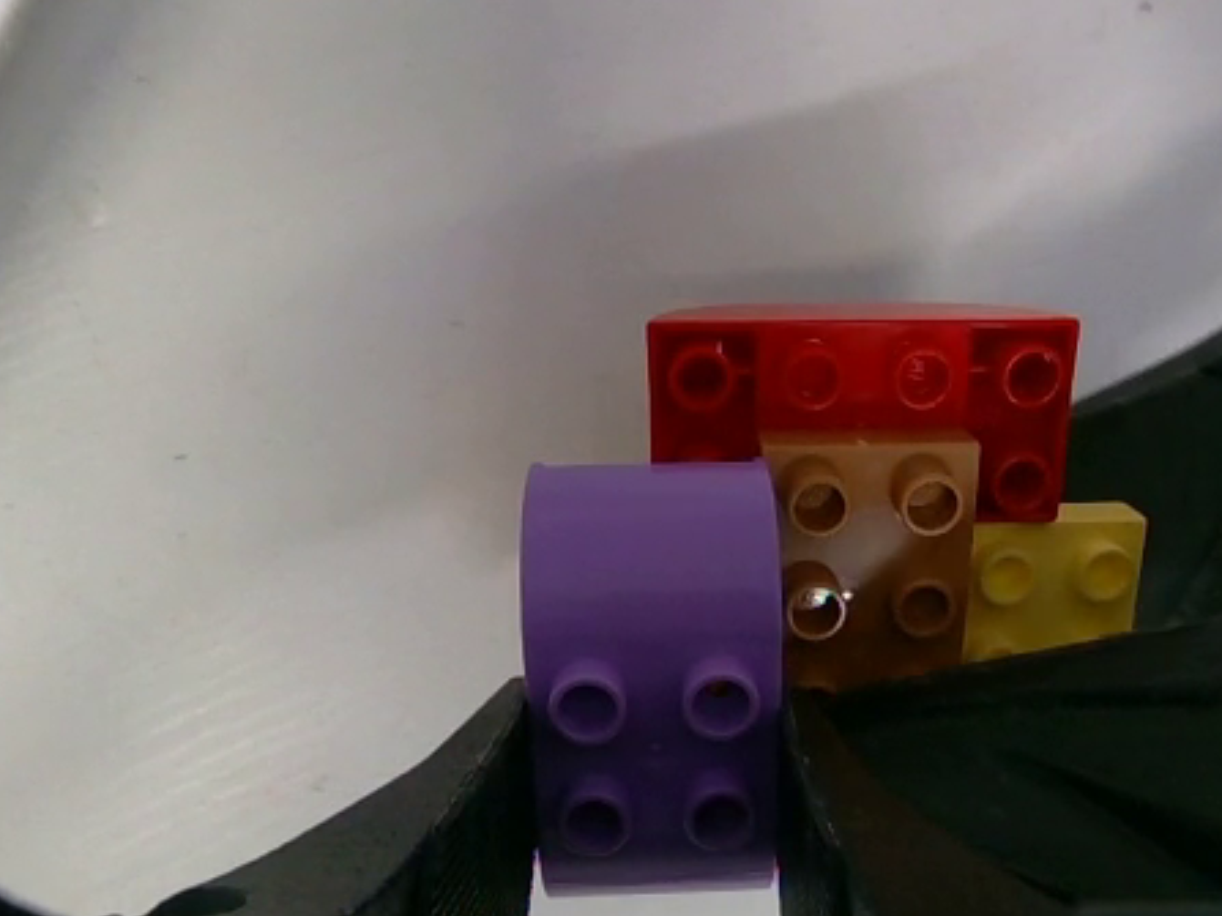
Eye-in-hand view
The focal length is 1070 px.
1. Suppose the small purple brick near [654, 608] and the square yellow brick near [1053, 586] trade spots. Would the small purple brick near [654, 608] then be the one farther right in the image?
yes
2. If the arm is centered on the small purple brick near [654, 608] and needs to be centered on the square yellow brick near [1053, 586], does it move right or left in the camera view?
right
